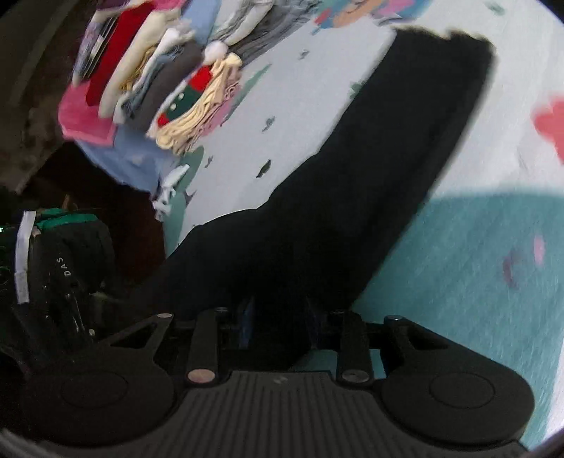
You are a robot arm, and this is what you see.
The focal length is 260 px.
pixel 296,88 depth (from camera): 0.317 meters
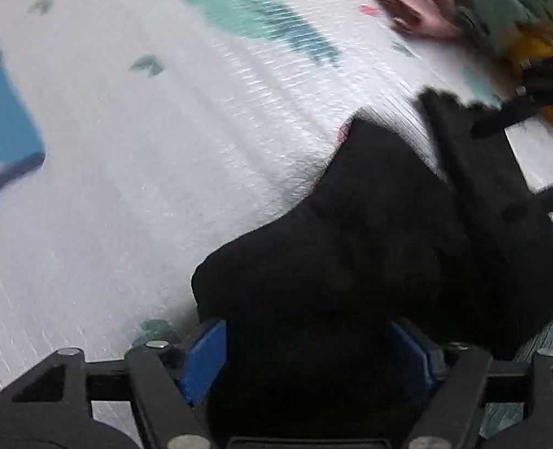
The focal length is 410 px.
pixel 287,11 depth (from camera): 0.378 meters
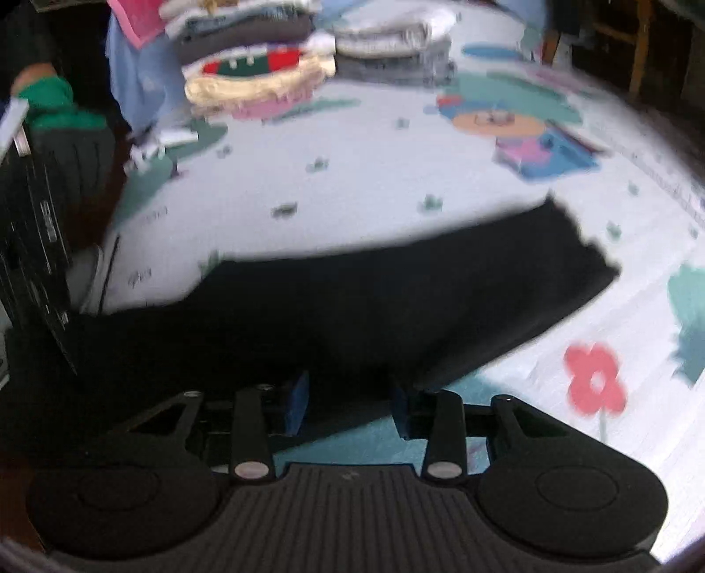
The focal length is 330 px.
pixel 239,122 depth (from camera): 0.470 meters
